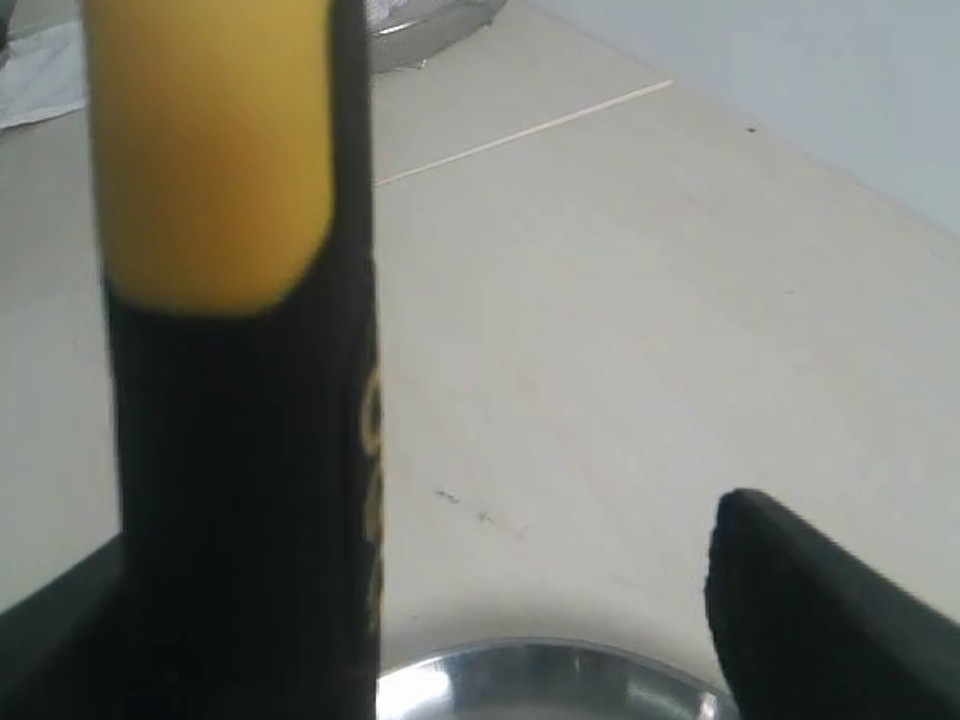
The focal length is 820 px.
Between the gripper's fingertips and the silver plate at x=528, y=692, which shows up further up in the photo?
The gripper's fingertips.

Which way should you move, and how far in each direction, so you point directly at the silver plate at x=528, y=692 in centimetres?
Right 2.7 cm, down 19.4 cm.

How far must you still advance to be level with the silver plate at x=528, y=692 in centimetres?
16.6 cm.

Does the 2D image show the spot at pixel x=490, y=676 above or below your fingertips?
Below.

